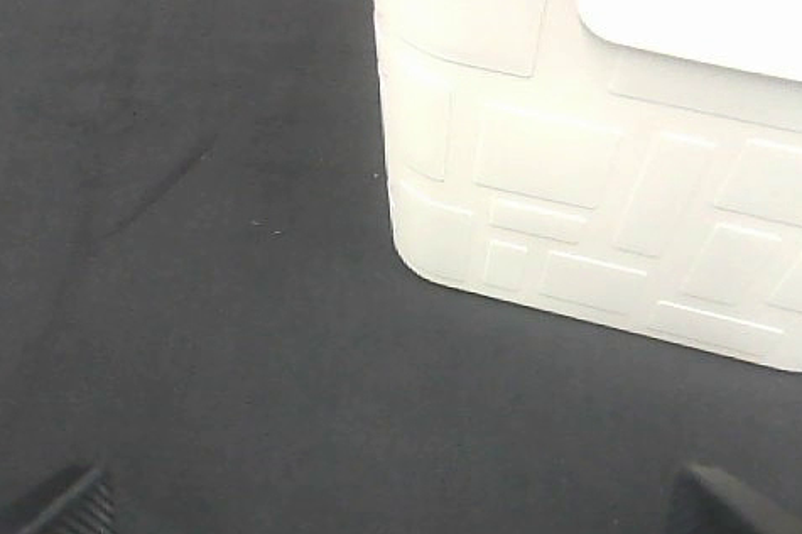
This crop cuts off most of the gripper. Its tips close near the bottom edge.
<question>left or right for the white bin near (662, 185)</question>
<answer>right</answer>
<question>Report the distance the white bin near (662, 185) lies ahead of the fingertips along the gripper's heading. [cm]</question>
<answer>18.2</answer>
